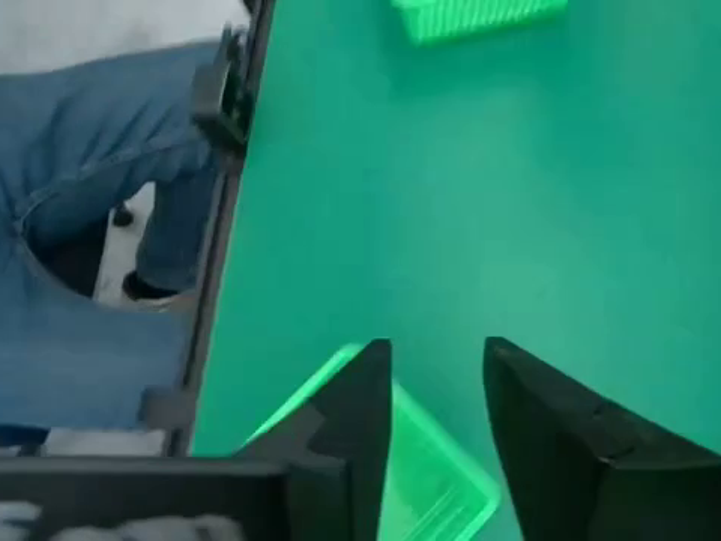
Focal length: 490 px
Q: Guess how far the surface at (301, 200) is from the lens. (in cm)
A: 36.2
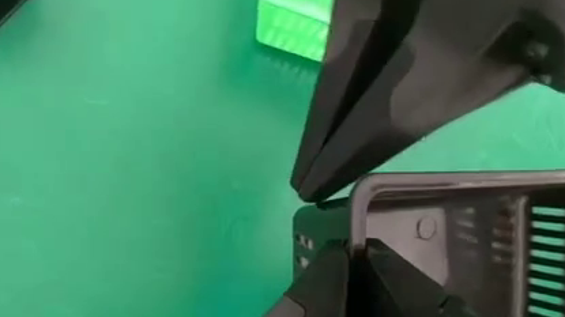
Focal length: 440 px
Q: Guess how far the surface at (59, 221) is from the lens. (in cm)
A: 22.8
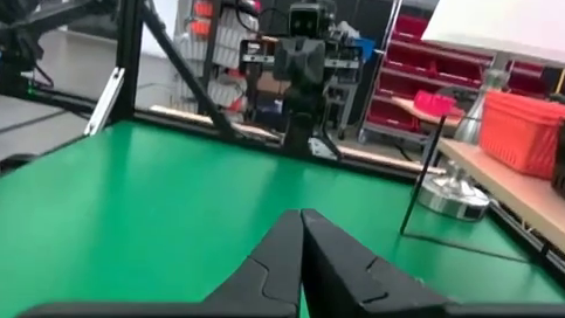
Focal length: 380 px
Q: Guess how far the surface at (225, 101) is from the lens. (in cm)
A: 317.3
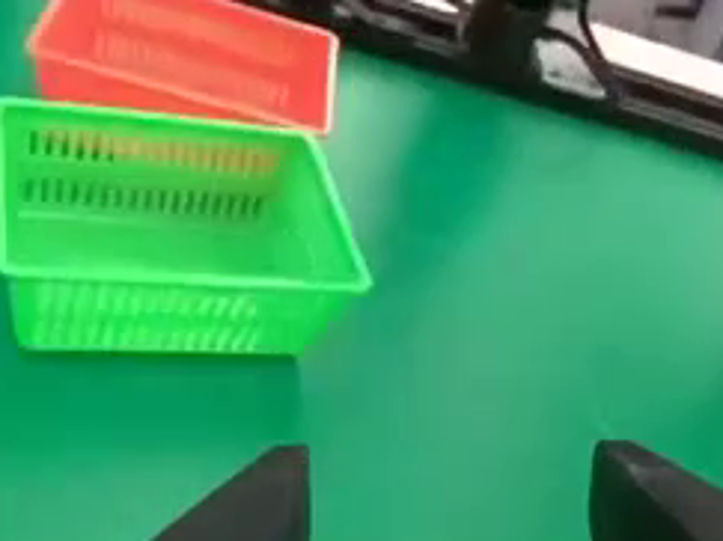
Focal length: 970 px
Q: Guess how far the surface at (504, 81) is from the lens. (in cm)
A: 70.4
